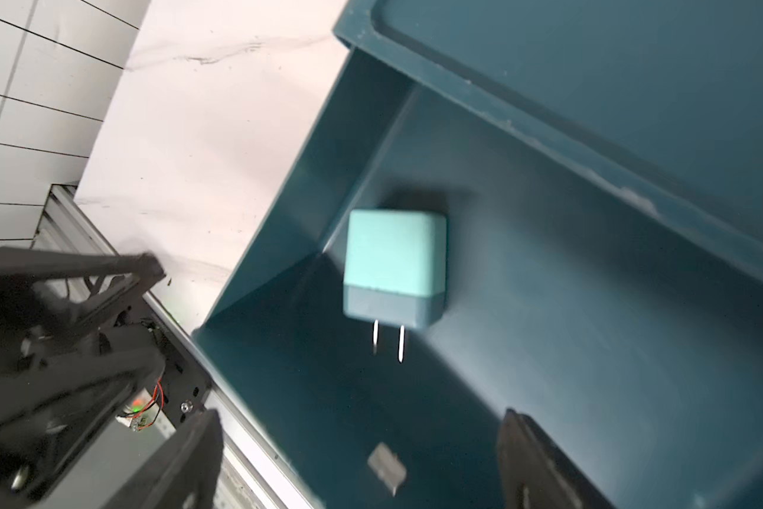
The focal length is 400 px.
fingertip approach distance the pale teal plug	77 millimeters
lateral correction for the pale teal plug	right 12 millimeters
